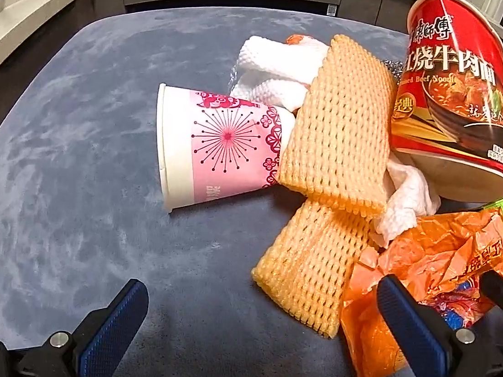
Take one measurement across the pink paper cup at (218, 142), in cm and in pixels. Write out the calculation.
Physical size ≈ 6.3 cm
Endpoints: (208, 200), (228, 96)
Apparent size = √((228 − 208)² + (200 − 96)²) = 106 px
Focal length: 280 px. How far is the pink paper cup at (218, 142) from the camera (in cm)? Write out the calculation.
Depth = focal length × physical size / apparent size = 280 × 6.3 / 106 = 16.6 cm
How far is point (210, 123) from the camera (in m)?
0.148
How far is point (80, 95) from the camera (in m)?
0.249
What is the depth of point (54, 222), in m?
0.169
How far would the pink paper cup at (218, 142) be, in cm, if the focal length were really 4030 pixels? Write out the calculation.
Depth = focal length × physical size / apparent size = 4030 × 6.3 / 106 = 239.5 cm
